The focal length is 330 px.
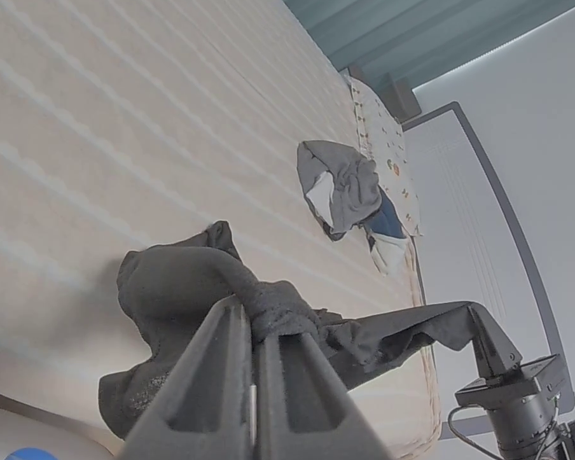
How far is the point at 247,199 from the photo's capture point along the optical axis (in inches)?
21.93

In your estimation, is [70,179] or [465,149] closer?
[70,179]

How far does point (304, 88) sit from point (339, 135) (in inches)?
8.54

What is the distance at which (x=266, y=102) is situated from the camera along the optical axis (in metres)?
0.726

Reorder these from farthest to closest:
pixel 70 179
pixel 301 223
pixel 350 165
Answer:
1. pixel 350 165
2. pixel 301 223
3. pixel 70 179

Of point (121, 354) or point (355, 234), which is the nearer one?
point (121, 354)

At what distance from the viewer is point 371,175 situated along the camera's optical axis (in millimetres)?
781

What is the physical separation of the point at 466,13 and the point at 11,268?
209.0 cm

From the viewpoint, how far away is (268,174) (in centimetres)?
63.6

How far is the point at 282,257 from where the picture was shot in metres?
0.604

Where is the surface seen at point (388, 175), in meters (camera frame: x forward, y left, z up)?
(1.209, -0.380, 0.189)

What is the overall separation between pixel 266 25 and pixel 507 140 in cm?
119.8

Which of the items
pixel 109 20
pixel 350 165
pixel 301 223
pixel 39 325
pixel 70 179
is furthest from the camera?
pixel 350 165

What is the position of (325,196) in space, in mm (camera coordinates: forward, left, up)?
(745, -87, 74)

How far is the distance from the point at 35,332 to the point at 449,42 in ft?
6.930

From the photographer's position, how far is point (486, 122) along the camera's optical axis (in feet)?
4.752

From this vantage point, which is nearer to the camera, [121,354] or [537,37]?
[121,354]

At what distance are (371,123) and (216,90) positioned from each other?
0.940m

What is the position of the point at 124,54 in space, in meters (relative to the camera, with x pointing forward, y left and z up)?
(0.386, 0.234, 0.241)

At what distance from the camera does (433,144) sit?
5.144 ft

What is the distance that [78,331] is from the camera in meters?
0.278

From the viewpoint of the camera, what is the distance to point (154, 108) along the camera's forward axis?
42.0cm

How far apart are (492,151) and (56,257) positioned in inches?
64.32
